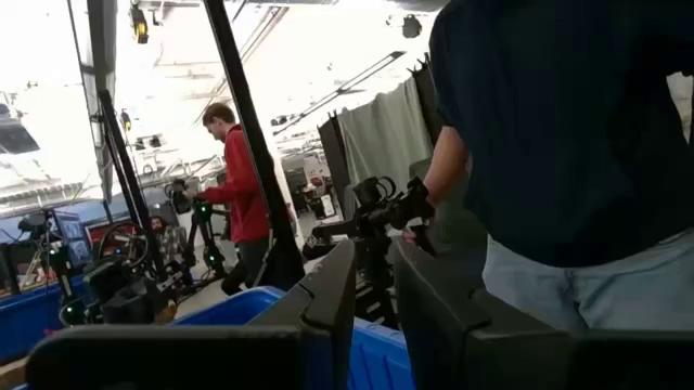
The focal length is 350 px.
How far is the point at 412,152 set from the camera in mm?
2822

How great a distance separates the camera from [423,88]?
2.59 meters

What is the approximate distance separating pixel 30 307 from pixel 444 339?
213.1cm

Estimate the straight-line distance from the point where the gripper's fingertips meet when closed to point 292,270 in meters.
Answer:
0.76

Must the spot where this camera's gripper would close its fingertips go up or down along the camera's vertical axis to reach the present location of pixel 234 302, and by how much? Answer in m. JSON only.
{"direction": "down", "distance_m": 0.133}

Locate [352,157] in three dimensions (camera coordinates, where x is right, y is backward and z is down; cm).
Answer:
(3.3, -333.1, -38.0)

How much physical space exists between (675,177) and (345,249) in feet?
2.06

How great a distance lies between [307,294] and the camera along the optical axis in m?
0.07

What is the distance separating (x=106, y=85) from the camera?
245.4cm

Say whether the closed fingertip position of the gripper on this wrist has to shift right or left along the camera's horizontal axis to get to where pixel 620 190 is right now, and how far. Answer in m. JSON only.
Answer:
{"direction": "right", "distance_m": 0.393}

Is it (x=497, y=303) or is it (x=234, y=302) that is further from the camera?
(x=234, y=302)

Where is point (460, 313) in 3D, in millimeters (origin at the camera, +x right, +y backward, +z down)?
(20, -63, 21)

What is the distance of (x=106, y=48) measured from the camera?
213.1 centimetres

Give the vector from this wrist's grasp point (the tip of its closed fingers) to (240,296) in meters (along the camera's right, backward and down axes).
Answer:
(-0.169, -0.400, 0.124)

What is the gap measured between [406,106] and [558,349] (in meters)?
2.86

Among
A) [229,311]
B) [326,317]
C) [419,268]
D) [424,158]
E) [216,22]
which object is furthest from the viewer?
[424,158]

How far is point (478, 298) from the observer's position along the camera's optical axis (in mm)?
69

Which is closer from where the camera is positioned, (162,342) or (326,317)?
(162,342)

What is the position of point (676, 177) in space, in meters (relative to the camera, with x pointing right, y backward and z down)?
(0.474, -0.504, -0.030)

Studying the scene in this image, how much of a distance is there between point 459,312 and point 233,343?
0.140ft

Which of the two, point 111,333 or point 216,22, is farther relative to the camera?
point 216,22

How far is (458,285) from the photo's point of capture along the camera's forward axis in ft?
0.25

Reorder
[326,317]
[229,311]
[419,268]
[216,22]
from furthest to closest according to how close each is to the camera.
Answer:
[216,22] > [229,311] > [419,268] > [326,317]

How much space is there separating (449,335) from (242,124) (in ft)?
2.69

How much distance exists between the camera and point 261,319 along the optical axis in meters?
0.06

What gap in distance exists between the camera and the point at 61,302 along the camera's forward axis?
159.9cm

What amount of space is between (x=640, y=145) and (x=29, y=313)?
7.234 feet
